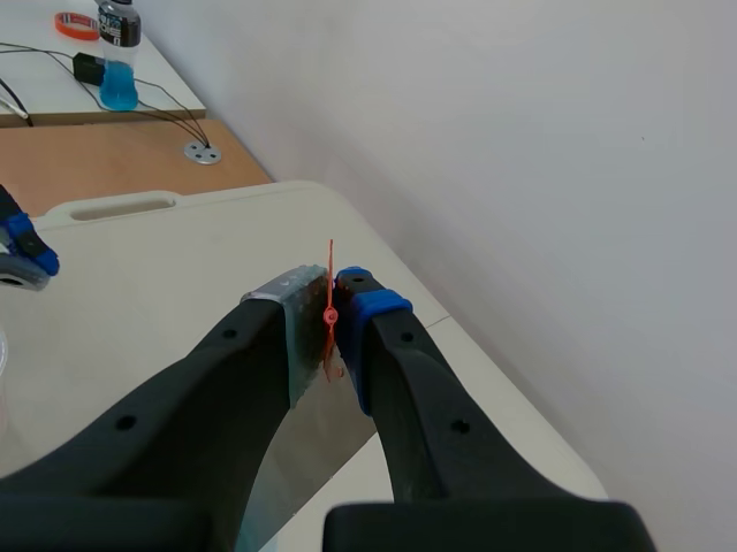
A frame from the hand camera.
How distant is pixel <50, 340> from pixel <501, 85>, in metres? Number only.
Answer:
0.537
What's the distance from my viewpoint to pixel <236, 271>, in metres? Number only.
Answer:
0.468
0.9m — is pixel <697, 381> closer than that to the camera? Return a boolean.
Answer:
true
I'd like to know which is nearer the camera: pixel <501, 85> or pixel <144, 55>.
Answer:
pixel <501, 85>
